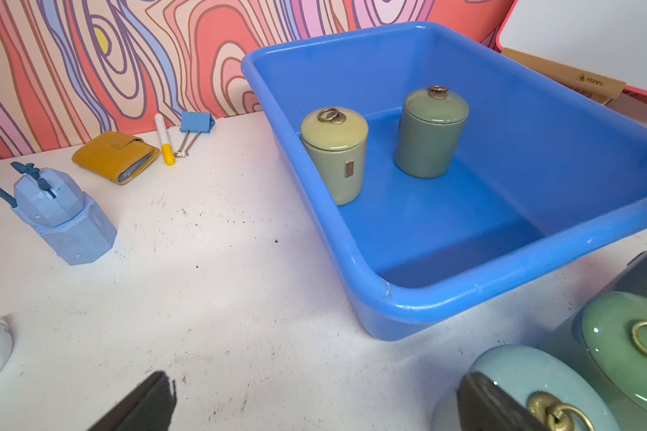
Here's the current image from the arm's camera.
### Are my finger tips less than 59 cm off from the green canister at pixel [434, 116]?
(A) Yes
(B) No
A

### The blue basket at pixel [560, 178] — how far ahead of the fingertips along the approach axis?
(A) 15 cm
(B) 25 cm
B

### After a 67 cm push forward along its pointing axis, is the end effector still shy of the yellow-green canister at pixel [334, 129]?
(A) Yes
(B) No
B

### Gripper-to-yellow-green canister at pixel [334, 129] alignment offset, please.
(A) 2 cm left; 2 cm up
(B) 2 cm right; 2 cm up
B

